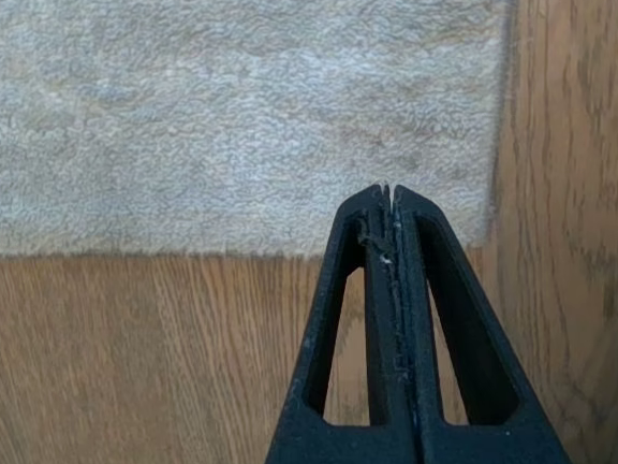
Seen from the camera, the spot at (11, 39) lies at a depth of 432 millimeters.
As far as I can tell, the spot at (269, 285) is 497 millimeters from the camera.
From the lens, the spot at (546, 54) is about 424 millimeters away.
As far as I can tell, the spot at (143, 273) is 500 millimeters from the camera.
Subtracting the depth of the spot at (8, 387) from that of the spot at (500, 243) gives -78 millimeters.
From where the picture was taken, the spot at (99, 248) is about 482 millimeters away.
